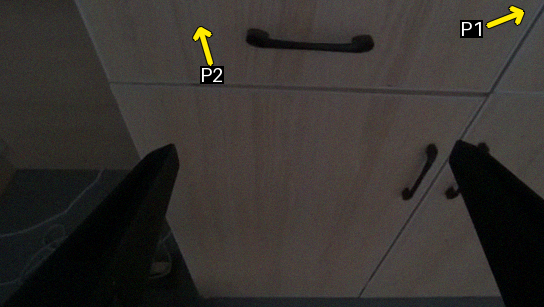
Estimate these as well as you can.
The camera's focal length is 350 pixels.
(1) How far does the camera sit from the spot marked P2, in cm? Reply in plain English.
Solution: That's 32.9 cm.
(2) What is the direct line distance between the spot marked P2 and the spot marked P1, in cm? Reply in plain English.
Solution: Somewhere around 30.2 cm.
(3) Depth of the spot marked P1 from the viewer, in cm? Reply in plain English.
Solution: Approximately 32.4 cm.
